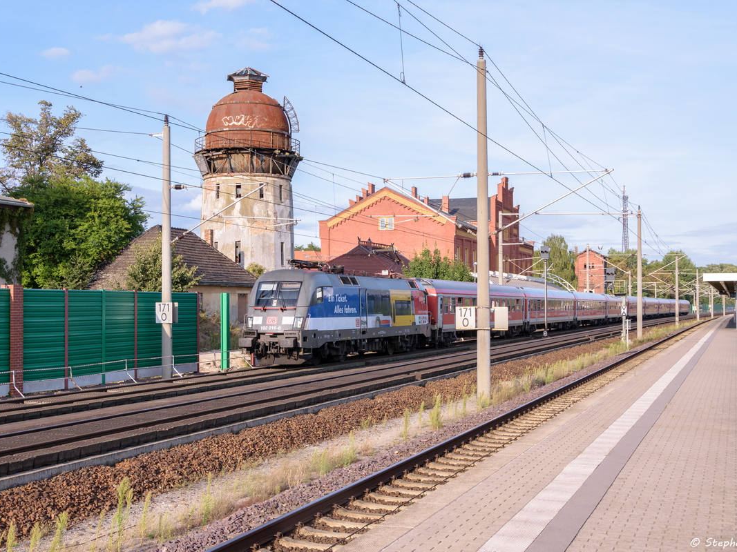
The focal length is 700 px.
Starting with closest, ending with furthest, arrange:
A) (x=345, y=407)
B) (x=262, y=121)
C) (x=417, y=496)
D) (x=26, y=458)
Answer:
(x=417, y=496) → (x=26, y=458) → (x=345, y=407) → (x=262, y=121)

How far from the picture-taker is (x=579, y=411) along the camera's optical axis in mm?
14431

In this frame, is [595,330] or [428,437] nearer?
[428,437]

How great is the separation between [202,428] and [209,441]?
4.53 ft

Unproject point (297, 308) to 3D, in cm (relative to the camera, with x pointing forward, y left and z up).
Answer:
(2322, 234, -108)

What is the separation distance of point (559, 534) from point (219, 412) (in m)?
9.41

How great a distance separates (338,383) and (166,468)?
33.1 feet

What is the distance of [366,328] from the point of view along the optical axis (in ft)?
90.1

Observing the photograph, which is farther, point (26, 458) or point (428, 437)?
point (428, 437)

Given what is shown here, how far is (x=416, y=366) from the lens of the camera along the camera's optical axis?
81.7 feet

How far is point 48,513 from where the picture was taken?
7763 mm

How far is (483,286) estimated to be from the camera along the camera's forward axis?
15818mm

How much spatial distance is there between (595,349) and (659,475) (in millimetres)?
25877

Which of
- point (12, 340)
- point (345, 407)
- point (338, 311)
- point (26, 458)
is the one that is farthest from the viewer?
point (338, 311)

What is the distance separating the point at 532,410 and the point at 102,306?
13181mm

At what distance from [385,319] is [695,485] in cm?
2104

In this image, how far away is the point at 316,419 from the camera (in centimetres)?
1355

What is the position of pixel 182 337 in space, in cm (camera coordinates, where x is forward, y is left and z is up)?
(2418, 634, -209)

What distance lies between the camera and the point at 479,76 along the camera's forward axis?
15.9 m

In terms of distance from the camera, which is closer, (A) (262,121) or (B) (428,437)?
(B) (428,437)

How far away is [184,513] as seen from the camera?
7.87 meters

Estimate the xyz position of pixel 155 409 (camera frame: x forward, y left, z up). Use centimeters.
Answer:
(1492, 449, -281)

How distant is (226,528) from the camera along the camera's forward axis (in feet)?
22.0
